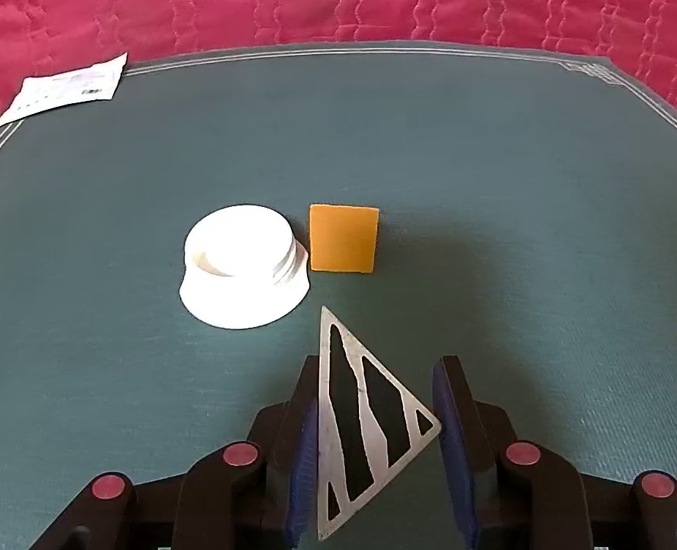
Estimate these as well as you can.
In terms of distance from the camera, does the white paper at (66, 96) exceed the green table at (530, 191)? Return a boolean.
true
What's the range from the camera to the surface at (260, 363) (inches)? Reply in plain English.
Measured from the camera, the surface at (260, 363) is 7.3 inches away.
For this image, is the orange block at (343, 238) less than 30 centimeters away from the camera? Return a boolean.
true
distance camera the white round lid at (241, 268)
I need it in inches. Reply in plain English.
Seen from the camera, the white round lid at (241, 268) lies at a depth of 7.4 inches.
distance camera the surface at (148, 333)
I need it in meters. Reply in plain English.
Looking through the camera, the surface at (148, 333) is about 0.195 meters away.
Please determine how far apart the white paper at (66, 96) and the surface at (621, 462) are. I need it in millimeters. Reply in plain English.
The real-world distance between the white paper at (66, 96) and the surface at (621, 462) is approximately 533 millimeters.
